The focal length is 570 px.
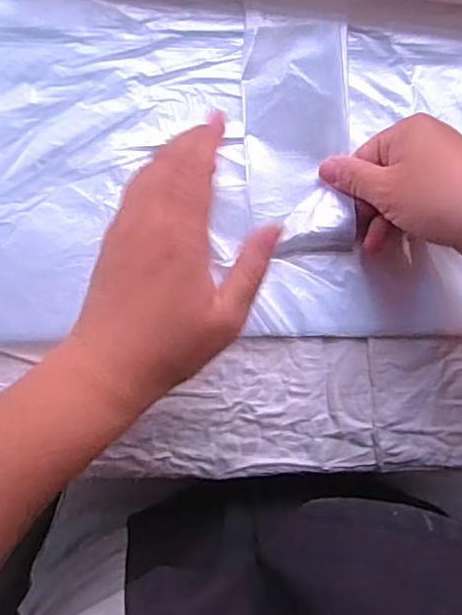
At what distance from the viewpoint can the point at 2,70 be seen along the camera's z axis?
12.90 inches

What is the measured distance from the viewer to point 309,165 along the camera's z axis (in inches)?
13.05

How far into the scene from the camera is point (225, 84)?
1.095 feet

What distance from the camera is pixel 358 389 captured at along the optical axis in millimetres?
341

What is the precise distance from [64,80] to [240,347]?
185mm

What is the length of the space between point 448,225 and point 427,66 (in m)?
0.136

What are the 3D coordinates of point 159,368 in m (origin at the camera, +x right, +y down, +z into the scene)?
(-0.031, 0.026, 0.266)

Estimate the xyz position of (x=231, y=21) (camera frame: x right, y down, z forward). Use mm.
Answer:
(2, -175, 333)

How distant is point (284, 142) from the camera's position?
0.331 m

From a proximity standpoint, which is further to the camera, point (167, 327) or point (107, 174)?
point (107, 174)

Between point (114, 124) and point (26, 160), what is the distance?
0.053 metres

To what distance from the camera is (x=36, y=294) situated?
327mm

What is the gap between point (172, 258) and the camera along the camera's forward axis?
0.260 metres

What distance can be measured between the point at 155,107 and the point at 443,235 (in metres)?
0.182

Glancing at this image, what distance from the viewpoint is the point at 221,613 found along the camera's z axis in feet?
0.767

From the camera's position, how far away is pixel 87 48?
331 millimetres

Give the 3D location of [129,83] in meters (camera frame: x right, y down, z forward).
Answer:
(-0.058, -0.133, 0.332)

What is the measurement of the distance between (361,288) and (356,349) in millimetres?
37

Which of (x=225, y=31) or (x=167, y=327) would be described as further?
(x=225, y=31)

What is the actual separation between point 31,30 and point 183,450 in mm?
258
